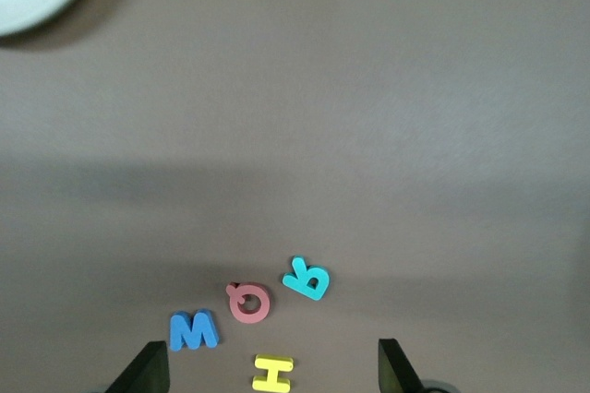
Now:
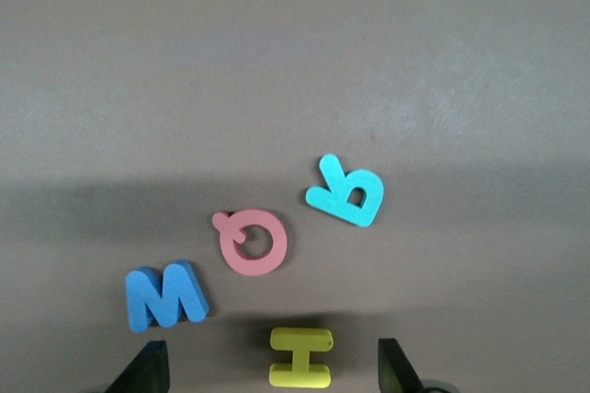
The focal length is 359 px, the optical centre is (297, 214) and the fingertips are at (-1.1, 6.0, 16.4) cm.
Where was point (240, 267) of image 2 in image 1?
[240, 317]
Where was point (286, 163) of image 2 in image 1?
[272, 258]
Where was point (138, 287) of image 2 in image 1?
[178, 324]
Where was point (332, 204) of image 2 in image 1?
[298, 286]
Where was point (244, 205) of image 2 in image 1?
[246, 279]
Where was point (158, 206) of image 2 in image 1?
[193, 276]
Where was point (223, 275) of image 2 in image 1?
[230, 321]
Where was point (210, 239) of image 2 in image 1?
[223, 298]
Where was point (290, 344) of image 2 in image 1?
[267, 365]
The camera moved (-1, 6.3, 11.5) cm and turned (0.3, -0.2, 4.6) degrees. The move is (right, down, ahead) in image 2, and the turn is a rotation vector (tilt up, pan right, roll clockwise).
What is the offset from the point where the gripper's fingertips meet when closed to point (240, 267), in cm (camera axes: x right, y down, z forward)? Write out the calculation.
Same point in image 1: (240, 317)
Lens distortion: small
Corrected for the turn = (240, 317) rotated by (-0.3, 0.2, -4.6) degrees = (250, 323)
Shift in y = 323 - 267 = 56 px
Pixels from centre = 323 - 214 = 109 px
Depth = (focal length * move down - pixels from centre * move ahead) / shift = (359 * 6.3 - 109 * 11.5) / 56 = (2261.7 - 1253.5) / 56 = 1008.2 / 56 = 18.0 cm
Right of the camera = (x - centre x) * depth / focal length = (240 - 297) * 18.0 / 359 = -2.9 cm
Down from the camera = (y - centre y) * depth / focal length = (267 - 214) * 18.0 / 359 = 2.7 cm
Offset = (right, down, depth) - fingertips = (-2.9, 2.7, 18.0) - (-1.1, 6.0, 16.4) = (-1.8, -3.3, 1.6) cm
Would the fingertips close on that exact spot? no
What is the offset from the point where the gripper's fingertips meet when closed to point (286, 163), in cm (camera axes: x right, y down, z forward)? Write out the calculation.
Same point in image 1: (272, 258)
Lens distortion: small
Corrected for the turn = (272, 258) rotated by (-0.3, 0.2, -4.6) degrees = (277, 262)
Shift in y = 262 - 163 = 99 px
Pixels from centre = 262 - 214 = 48 px
Depth = (focal length * move down - pixels from centre * move ahead) / shift = (359 * 6.3 - 48 * 11.5) / 99 = (2261.7 - 552) / 99 = 1709.7 / 99 = 17.3 cm
Right of the camera = (x - centre x) * depth / focal length = (286 - 297) * 17.3 / 359 = -0.5 cm
Down from the camera = (y - centre y) * depth / focal length = (163 - 214) * 17.3 / 359 = -2.5 cm
Offset = (right, down, depth) - fingertips = (-0.5, -2.5, 17.3) - (-1.1, 6.0, 16.4) = (0.6, -8.5, 0.9) cm
Would the fingertips close on that exact spot? no
